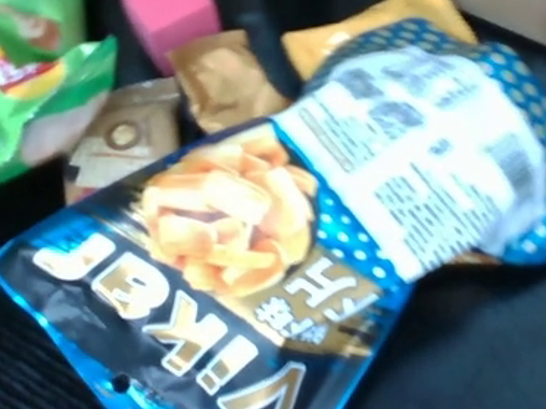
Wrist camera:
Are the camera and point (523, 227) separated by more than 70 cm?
No.

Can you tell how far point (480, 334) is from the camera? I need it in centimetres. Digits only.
38.1

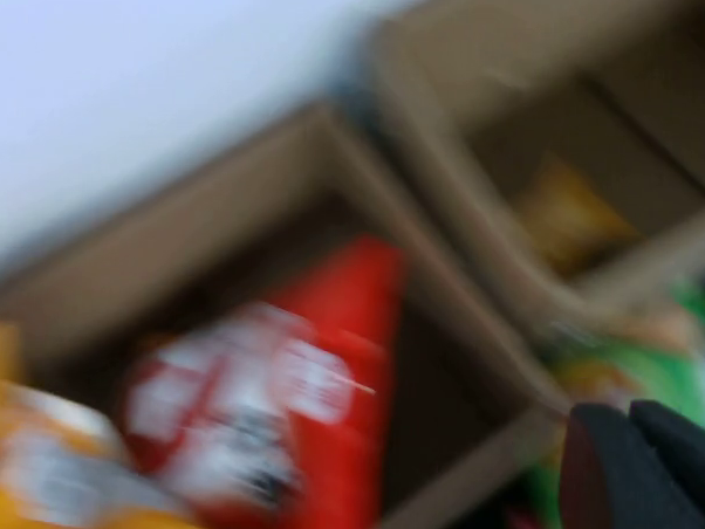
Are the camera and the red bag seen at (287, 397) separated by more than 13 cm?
Yes.

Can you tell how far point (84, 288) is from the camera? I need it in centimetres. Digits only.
38.5

